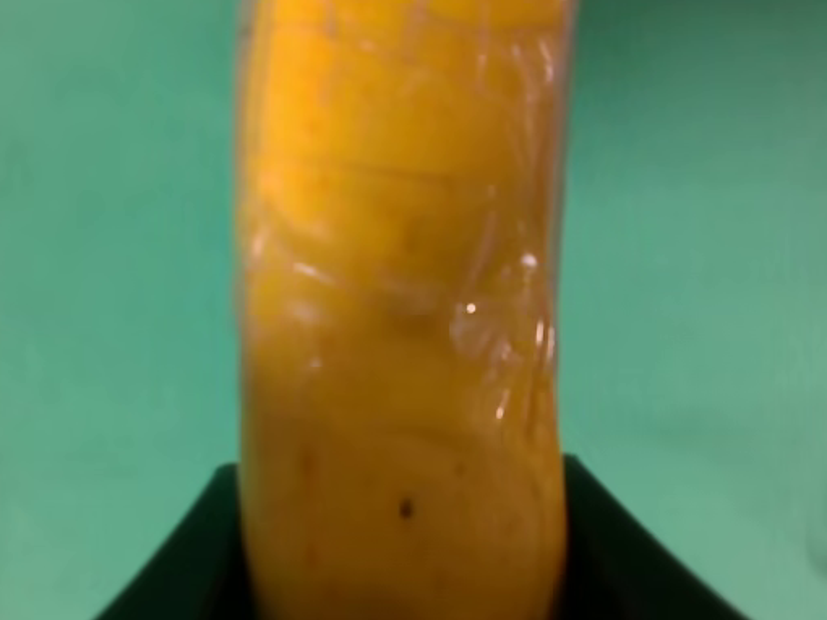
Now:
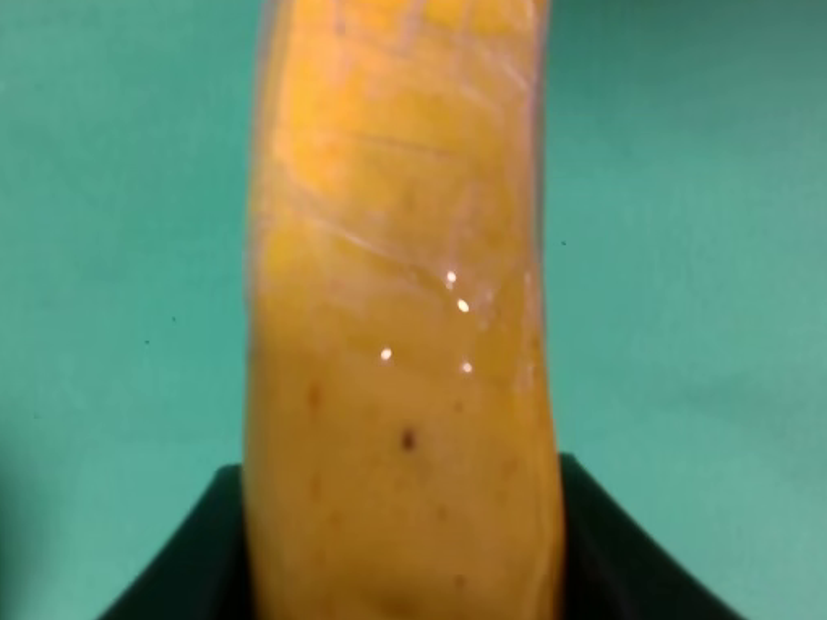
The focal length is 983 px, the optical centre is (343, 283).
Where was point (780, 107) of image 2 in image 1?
[750, 149]
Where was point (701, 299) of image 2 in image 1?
[667, 344]
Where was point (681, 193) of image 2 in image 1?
[649, 235]
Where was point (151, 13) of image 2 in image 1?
[95, 34]
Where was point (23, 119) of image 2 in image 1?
out of view
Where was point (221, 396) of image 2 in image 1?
[166, 442]
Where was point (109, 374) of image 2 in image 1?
[45, 418]
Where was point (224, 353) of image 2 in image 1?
[170, 396]
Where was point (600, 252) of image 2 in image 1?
[566, 294]
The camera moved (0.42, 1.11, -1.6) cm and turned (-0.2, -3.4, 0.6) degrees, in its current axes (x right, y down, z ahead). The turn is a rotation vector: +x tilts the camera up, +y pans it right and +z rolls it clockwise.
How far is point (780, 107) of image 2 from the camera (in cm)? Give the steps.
Same point in image 1: (750, 149)
Lens distortion: small
With the camera's turn undone = (750, 149) rotated by (0.2, 3.4, -0.6) degrees = (819, 137)
Parallax in x = 819 - 780 = 39 px
Pixels from centre = 819 - 343 = 476 px
Depth = (focal length * move right - pixels from centre * move ahead) / parallax = (983 * 0.42 - 476 * (-1.6)) / 39 = (412.86 - (-761.6)) / 39 = 1174.46 / 39 = 30.1 cm
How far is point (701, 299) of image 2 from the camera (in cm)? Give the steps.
Same point in image 1: (667, 344)
Lens distortion: small
With the camera's turn undone = (667, 344) rotated by (0.2, 3.4, -0.6) degrees = (734, 338)
Parallax in y = 338 - 299 = 39 px
Pixels from centre = 338 - 283 = 55 px
Depth = (focal length * move down - pixels from centre * move ahead) / parallax = (983 * 1.11 - 55 * (-1.6)) / 39 = (1091.13 - (-88)) / 39 = 1179.13 / 39 = 30.2 cm
